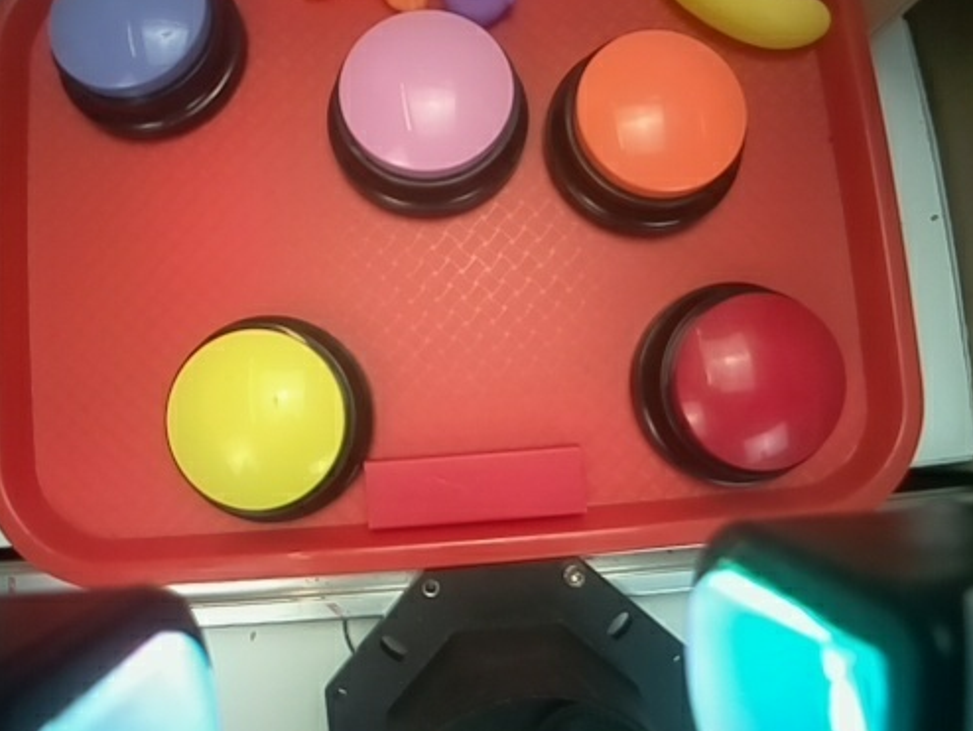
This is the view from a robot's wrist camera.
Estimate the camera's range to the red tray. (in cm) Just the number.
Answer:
28.1
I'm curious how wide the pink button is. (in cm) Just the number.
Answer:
7.3
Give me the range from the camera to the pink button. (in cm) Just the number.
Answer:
25.5
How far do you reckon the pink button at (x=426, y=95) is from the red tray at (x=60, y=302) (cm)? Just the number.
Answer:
18.4
